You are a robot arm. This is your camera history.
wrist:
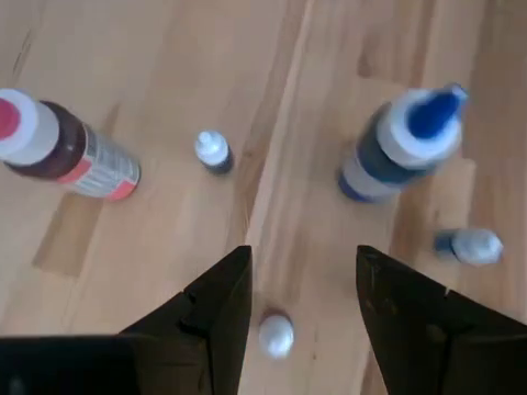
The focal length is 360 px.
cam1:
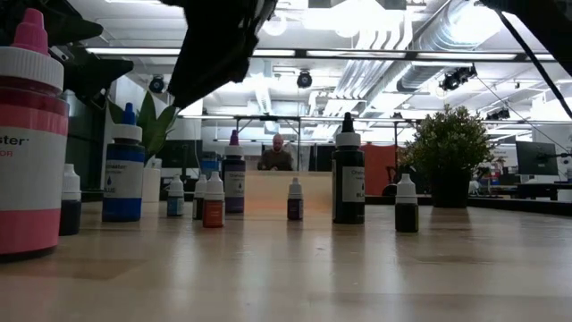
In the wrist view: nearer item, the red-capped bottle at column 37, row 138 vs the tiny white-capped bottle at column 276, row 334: the red-capped bottle
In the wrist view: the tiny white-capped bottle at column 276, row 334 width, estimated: 0.7 in
